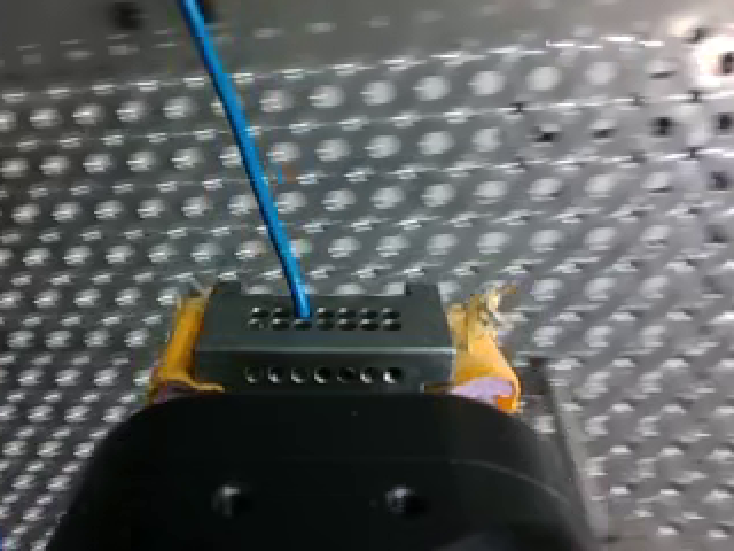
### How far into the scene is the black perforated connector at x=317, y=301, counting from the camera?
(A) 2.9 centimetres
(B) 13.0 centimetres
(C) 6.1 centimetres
B

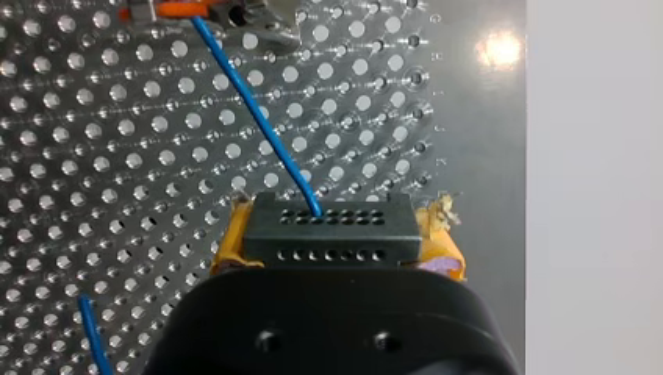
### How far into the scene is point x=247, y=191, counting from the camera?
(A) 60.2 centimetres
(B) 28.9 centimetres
B

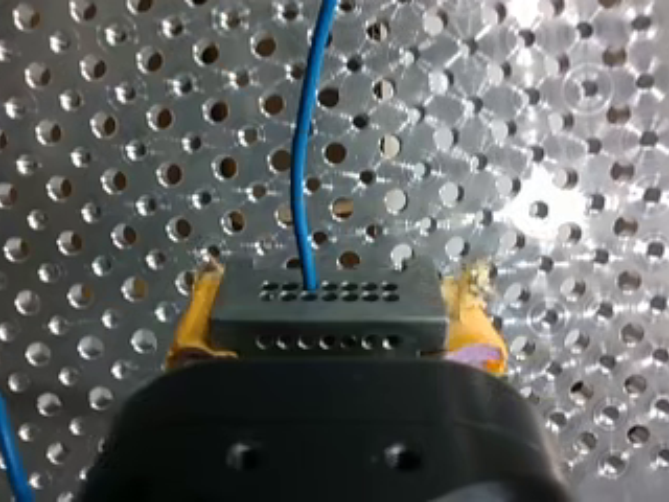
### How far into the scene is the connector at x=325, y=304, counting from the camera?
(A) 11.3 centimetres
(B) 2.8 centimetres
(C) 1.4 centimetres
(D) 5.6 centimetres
A

